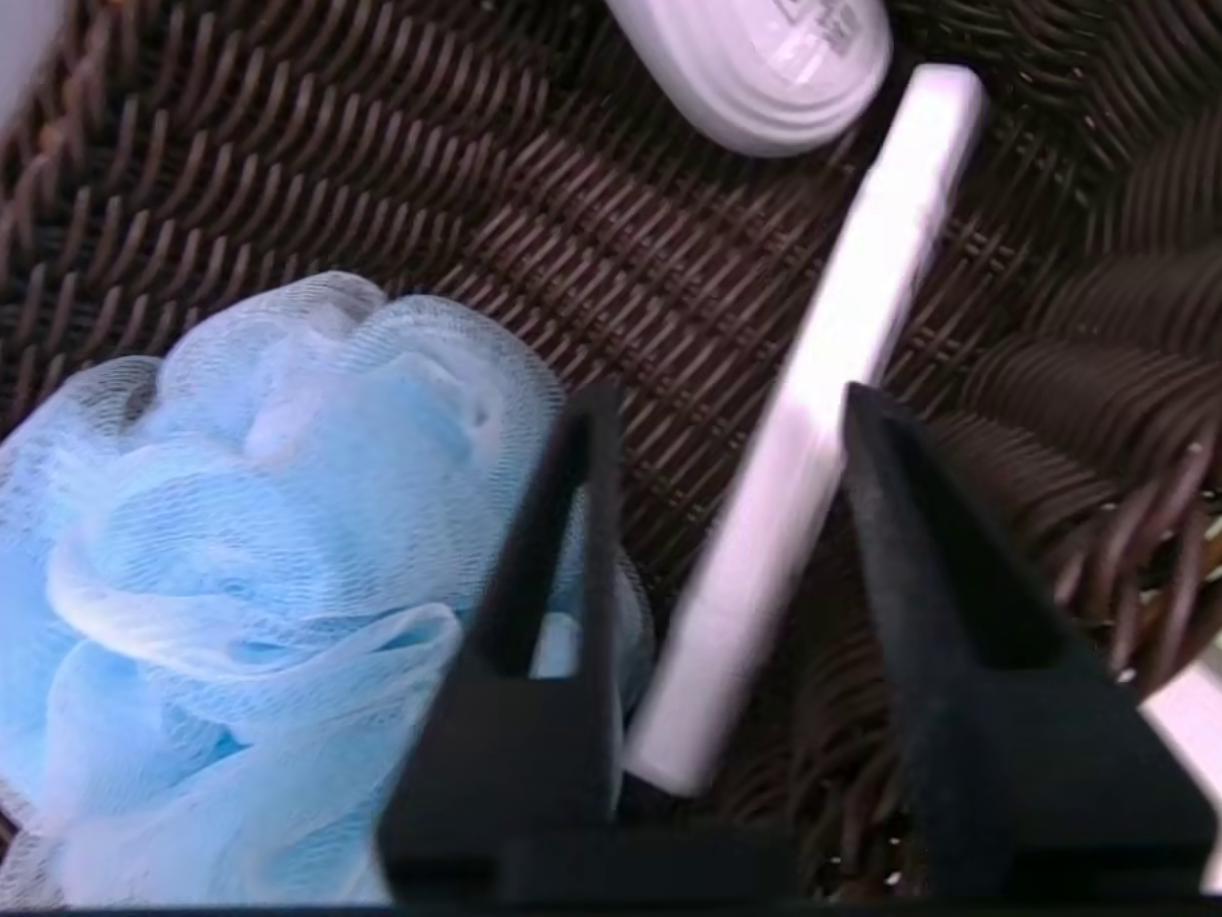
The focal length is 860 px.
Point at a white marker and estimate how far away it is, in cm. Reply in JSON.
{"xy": [817, 397], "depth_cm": 17.0}
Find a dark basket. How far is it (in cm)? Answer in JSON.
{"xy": [1217, 358], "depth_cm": 11.3}
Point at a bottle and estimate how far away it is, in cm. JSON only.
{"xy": [750, 36], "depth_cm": 15.7}
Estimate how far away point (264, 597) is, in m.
0.130
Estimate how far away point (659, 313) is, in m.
0.223
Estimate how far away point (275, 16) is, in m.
0.168
